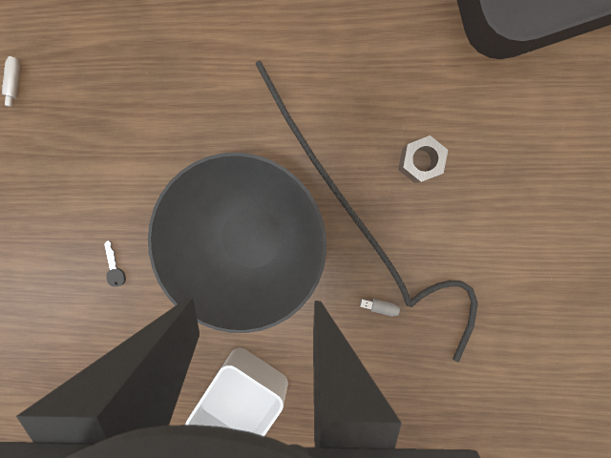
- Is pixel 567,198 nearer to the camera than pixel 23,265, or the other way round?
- Pixel 567,198.
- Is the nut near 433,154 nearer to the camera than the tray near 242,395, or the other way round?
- The nut.
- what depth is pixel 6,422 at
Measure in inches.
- 14.1 in.
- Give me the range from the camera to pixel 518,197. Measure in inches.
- 11.5 in.
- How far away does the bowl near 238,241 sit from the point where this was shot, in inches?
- 12.4 in.
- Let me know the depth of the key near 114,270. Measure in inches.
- 12.9 in.
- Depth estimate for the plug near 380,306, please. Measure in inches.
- 11.8 in.
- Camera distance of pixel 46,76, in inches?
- 12.5 in.
